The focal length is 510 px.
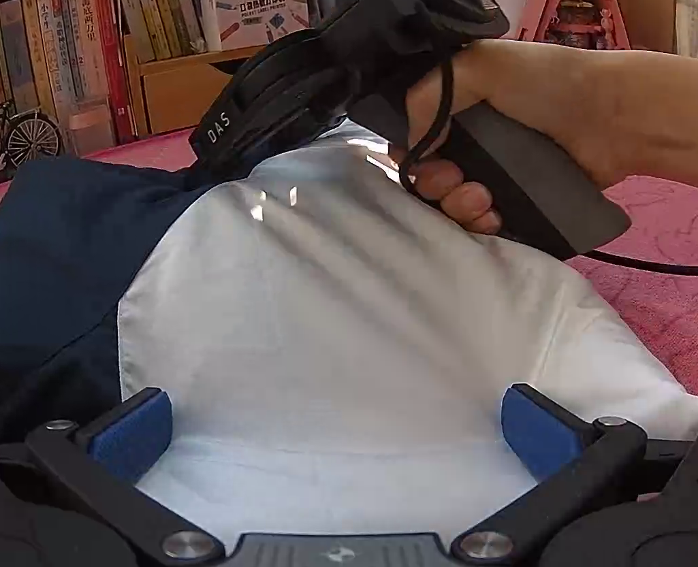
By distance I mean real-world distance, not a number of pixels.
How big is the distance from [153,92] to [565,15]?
1.605 ft

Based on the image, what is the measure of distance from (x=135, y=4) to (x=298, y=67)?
485 millimetres

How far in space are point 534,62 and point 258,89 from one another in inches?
4.05

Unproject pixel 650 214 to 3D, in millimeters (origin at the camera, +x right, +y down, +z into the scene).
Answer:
(202, -45, 297)

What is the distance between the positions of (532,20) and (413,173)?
46.0 cm

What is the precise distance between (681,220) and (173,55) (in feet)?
1.861

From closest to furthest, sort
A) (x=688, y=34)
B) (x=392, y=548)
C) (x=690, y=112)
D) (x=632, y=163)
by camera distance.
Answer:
(x=392, y=548)
(x=690, y=112)
(x=632, y=163)
(x=688, y=34)

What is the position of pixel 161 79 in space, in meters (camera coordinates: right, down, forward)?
(-0.205, -0.223, 0.501)

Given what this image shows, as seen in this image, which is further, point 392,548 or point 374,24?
point 374,24

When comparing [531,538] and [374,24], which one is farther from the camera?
[374,24]

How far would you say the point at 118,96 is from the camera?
0.492 metres

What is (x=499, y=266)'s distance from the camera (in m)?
0.174

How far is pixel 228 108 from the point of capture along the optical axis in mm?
188

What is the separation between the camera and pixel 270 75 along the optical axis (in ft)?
0.571

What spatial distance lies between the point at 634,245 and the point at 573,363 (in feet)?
0.499

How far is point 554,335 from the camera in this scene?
0.160 metres

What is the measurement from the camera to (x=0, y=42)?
16.60 inches

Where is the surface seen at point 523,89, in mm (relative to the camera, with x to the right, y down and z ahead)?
(64, -71, 171)

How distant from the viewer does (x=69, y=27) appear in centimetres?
45.9

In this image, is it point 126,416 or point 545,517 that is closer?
point 545,517

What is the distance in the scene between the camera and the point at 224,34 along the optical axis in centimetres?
51.0

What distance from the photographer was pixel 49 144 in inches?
19.08

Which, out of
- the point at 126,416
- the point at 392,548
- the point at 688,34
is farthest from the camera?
the point at 688,34
